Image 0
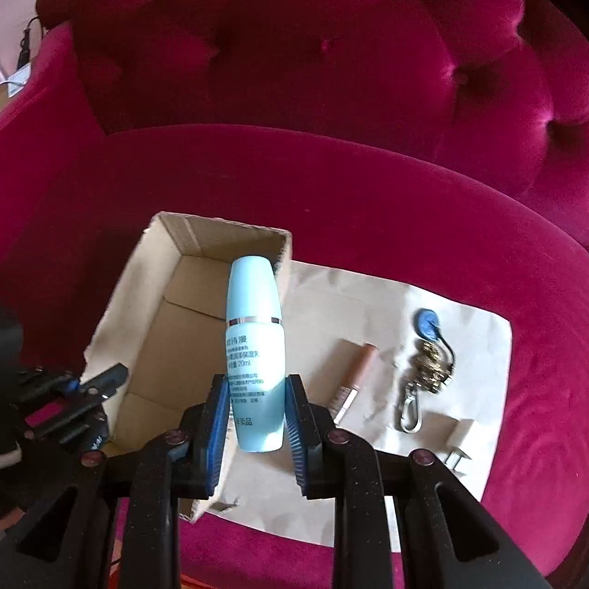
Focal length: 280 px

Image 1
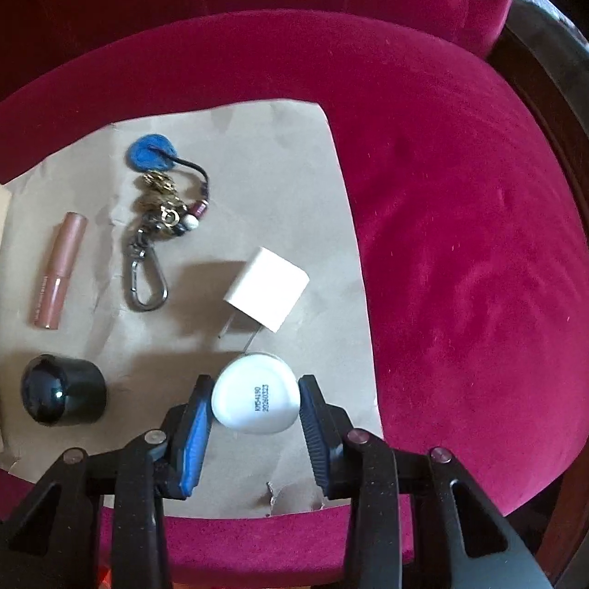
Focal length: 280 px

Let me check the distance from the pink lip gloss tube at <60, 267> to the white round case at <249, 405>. Just about 5.2 in.
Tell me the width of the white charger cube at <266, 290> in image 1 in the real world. About 1.1 in, judging by the image.
